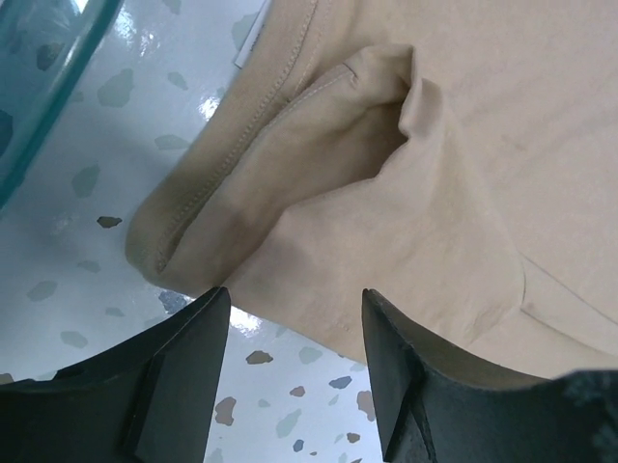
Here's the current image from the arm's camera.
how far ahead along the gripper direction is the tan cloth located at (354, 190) 4.7 cm
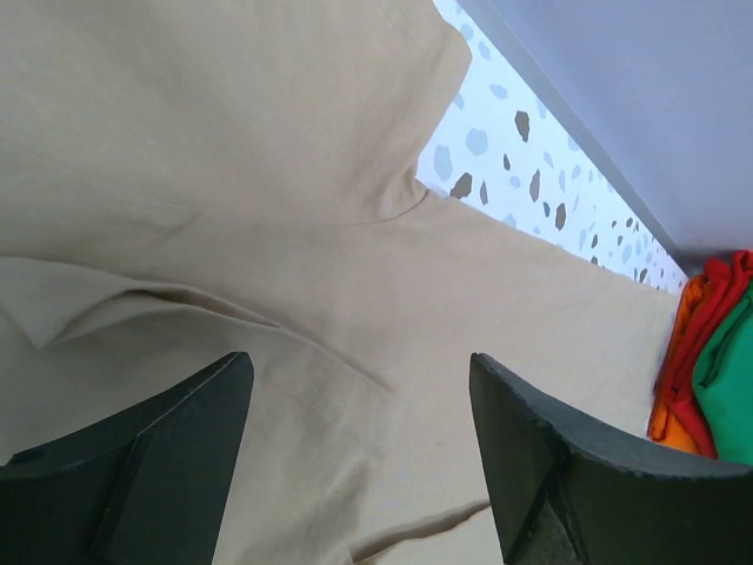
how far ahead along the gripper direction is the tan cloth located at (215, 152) 6.3 cm
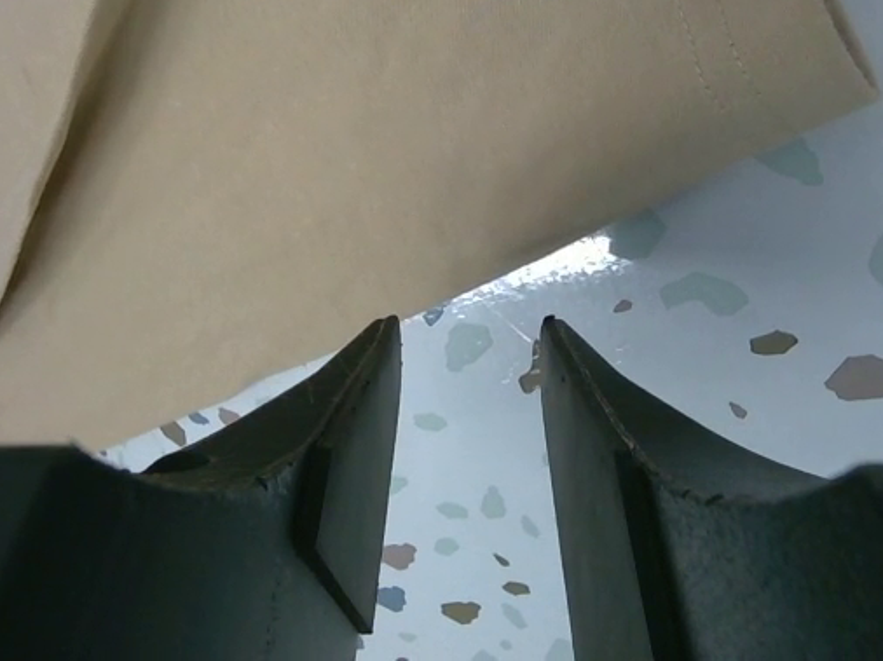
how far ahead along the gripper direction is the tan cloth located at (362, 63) 6.6 cm
